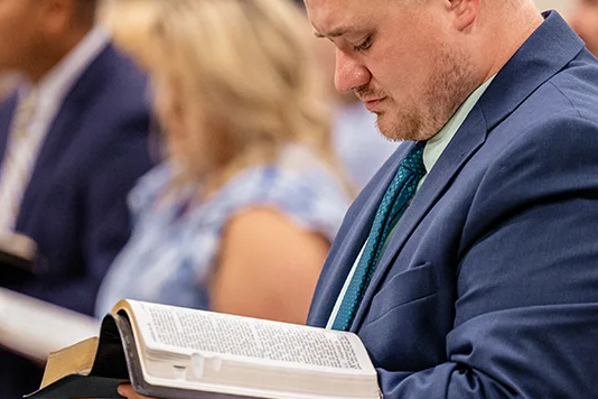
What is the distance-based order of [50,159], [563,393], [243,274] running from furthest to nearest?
1. [50,159]
2. [243,274]
3. [563,393]

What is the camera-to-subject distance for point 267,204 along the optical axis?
532 centimetres

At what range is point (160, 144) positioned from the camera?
6.82m

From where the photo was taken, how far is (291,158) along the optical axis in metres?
5.46

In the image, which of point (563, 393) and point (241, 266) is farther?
point (241, 266)

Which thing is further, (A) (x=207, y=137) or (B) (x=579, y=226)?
(A) (x=207, y=137)

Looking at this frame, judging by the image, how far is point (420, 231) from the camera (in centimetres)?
314

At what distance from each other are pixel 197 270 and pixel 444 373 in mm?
2492

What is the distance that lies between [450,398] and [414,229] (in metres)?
0.34

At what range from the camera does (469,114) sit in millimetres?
3217

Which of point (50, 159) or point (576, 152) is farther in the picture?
point (50, 159)

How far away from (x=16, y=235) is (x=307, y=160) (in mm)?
917

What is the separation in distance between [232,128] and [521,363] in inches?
104

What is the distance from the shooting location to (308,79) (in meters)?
5.53

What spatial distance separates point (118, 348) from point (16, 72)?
3.59m

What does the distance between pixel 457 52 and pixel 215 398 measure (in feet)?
1.78

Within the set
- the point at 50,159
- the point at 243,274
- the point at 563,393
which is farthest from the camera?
the point at 50,159

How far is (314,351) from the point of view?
296 cm

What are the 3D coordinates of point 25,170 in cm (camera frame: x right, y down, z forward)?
(-53, -5, 639)

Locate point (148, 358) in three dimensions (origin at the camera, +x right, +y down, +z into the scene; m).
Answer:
(-0.13, 0.13, 2.82)

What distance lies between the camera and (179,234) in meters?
5.51

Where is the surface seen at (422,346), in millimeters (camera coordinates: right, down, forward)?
(114, 135, 3056)

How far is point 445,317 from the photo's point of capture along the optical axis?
306cm
